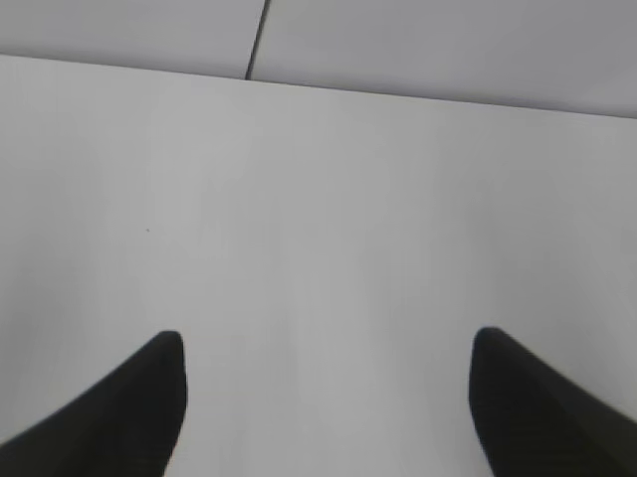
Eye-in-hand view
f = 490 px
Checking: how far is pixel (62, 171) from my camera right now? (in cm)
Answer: Pixel (62, 171) sits about 27.2 cm away.
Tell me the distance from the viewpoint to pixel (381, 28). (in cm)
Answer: About 32.6 cm from the camera.
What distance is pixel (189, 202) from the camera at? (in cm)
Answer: 28.5 cm from the camera.
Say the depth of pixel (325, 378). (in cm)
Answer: About 26.0 cm from the camera.
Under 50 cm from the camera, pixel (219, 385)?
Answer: yes
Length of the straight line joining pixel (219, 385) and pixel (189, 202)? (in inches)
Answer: approx 4.1 in
